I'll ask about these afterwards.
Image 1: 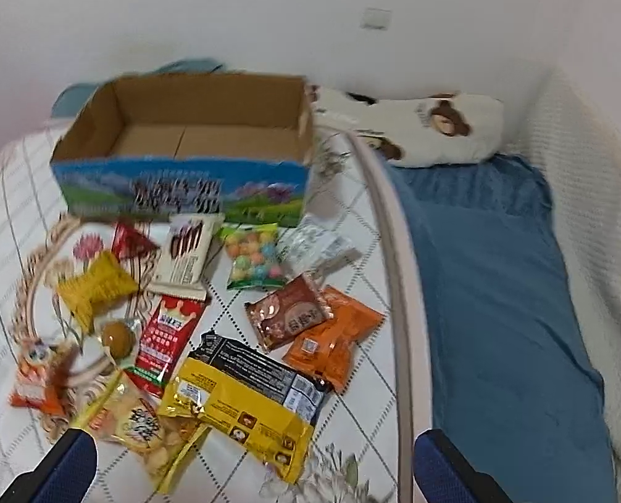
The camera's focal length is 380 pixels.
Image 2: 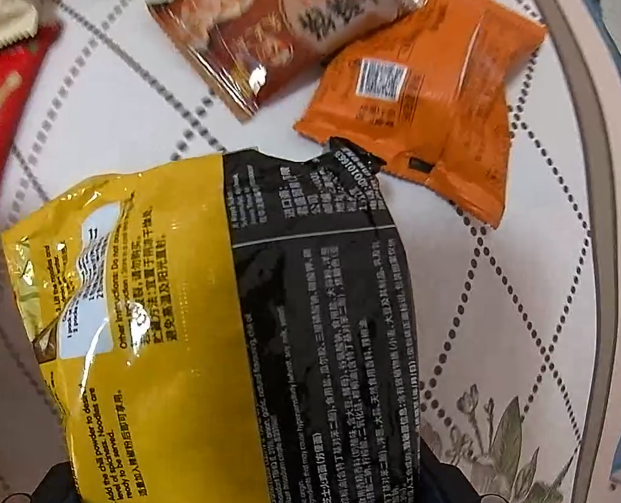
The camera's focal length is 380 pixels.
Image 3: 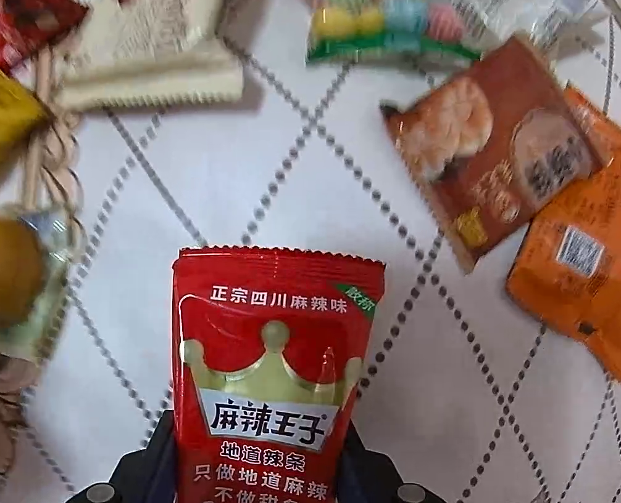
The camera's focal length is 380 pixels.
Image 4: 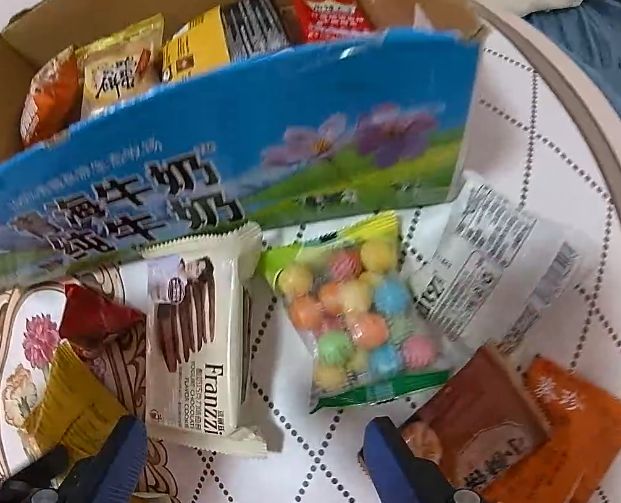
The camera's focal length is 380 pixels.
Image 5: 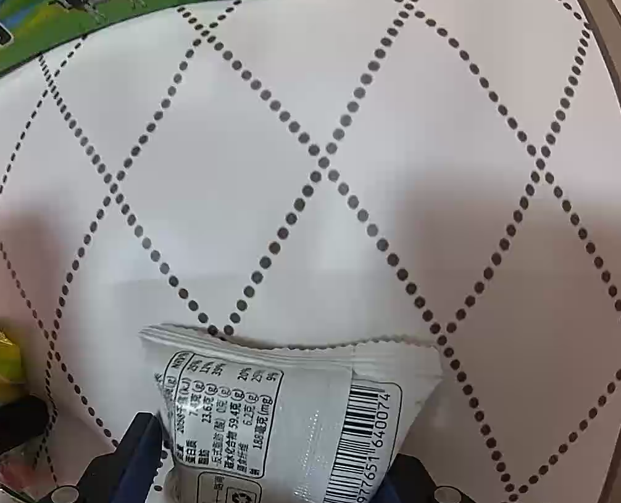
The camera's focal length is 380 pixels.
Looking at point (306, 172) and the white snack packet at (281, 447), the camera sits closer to the white snack packet at (281, 447).
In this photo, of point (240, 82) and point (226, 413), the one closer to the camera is point (226, 413).
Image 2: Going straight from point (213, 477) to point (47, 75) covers 230 mm.
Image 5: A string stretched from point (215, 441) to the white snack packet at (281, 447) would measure 17 mm.
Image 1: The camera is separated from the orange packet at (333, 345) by 405 mm.
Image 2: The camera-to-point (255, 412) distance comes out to 75 mm.
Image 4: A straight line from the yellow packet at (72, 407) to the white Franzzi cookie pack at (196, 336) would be 96 mm long.
